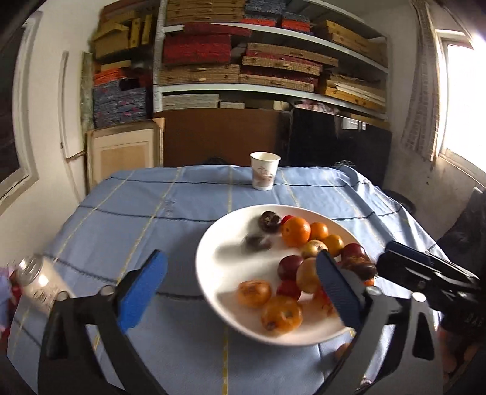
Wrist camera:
(1) If you set aside whichever of the cup and the orange near x=296, y=231 is farther from the camera, is the cup what remains?
Solution: no
(2) Pulled directly away from the camera, would the orange near x=296, y=231 lead the way ahead of the cup?
Solution: no
